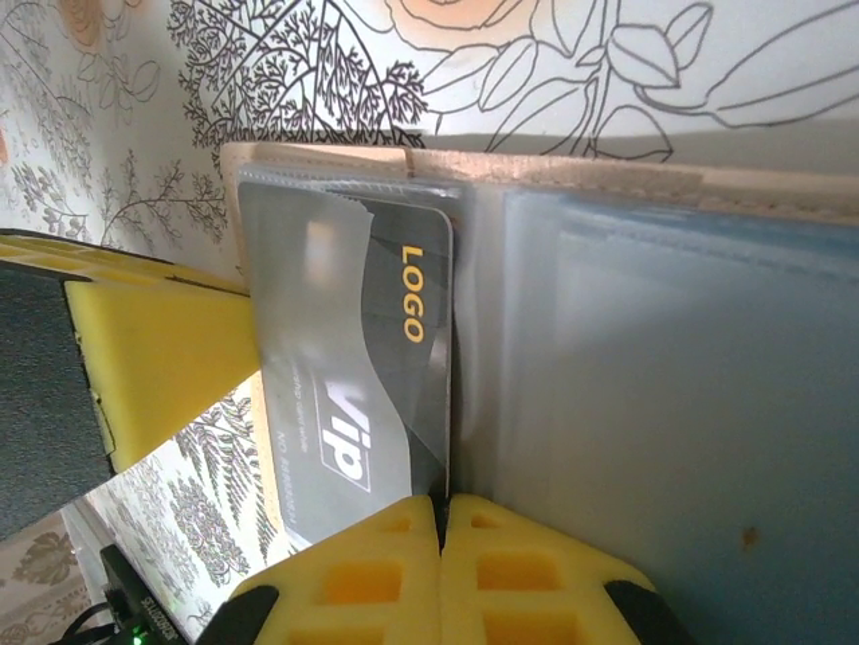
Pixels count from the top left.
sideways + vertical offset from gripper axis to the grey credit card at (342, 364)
Left by 1.8 centimeters; up by 2.4 centimeters.
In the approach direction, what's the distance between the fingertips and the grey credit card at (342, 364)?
1.4 centimeters.
